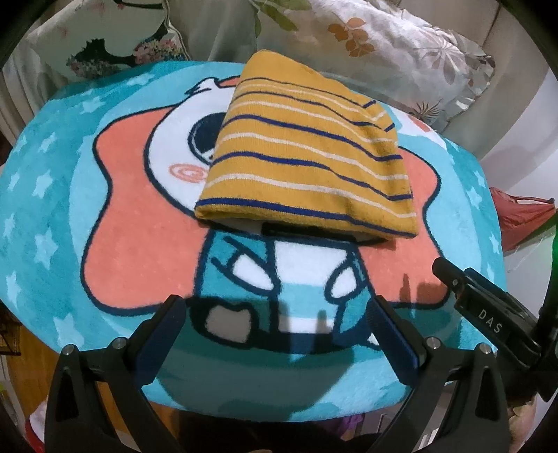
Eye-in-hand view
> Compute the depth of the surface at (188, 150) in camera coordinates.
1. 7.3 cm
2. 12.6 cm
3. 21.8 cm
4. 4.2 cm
3. 21.8 cm
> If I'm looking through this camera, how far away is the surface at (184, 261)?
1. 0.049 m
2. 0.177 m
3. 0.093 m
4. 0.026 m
2. 0.177 m
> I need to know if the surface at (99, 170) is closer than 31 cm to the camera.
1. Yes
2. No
1. Yes
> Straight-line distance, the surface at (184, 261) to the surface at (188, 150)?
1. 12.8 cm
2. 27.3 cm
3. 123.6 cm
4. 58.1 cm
1. 12.8 cm
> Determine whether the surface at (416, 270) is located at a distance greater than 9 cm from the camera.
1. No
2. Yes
2. Yes
